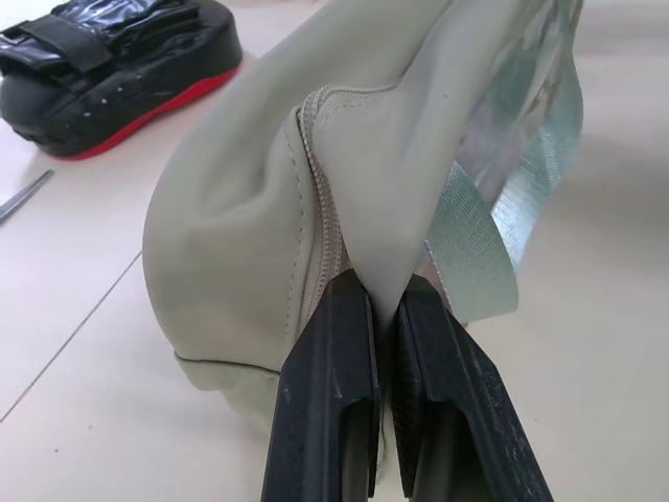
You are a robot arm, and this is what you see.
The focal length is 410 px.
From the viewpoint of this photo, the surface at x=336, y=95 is 0.100 m away.
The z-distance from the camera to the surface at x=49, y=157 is 0.379 m.
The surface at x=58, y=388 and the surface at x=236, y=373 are 0.164 m apart.
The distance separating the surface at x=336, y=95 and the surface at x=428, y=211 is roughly 0.039 m.
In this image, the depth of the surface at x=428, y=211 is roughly 0.084 m.
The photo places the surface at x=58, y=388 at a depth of 0.231 m.
